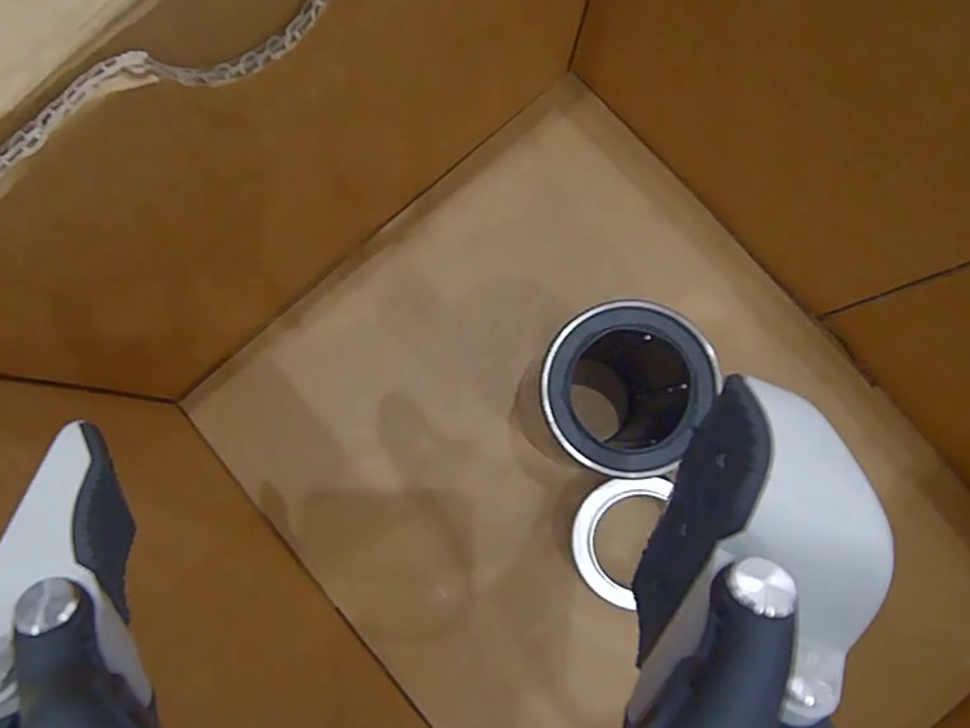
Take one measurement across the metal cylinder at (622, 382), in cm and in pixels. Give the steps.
Actual size ≈ 5.0 cm
Edge pixels: (576, 462), (666, 309)
Size in pixels = √((666 - 576)² + (462 - 309)²) = 178 px
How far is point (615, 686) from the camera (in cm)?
23.2
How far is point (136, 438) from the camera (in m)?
0.205
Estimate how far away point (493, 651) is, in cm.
23.9
